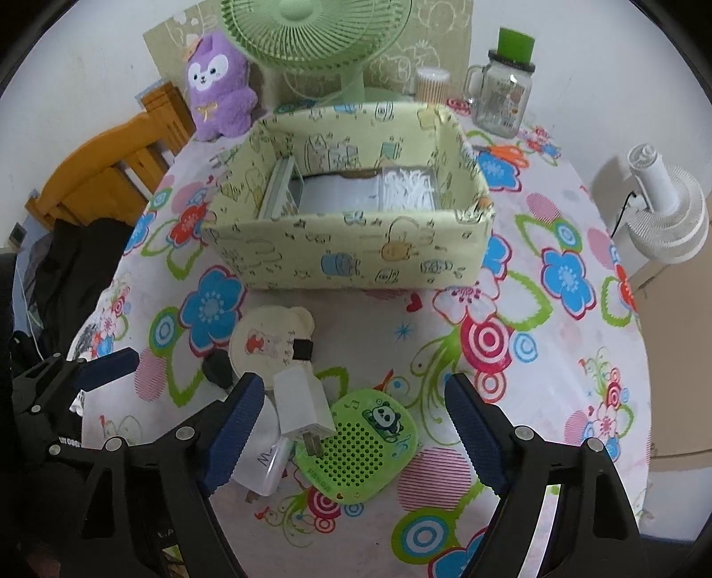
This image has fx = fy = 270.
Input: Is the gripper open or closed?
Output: The gripper is open.
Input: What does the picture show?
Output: A robot gripper is over a table with a floral cloth, holding a patterned fabric box, a purple plush toy, a green fan and several small items.
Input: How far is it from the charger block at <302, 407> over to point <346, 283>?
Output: Around 0.10 m.
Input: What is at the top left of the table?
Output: A purple plush toy
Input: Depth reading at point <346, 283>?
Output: 0.22 m from the camera.
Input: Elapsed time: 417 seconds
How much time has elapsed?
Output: 417 seconds
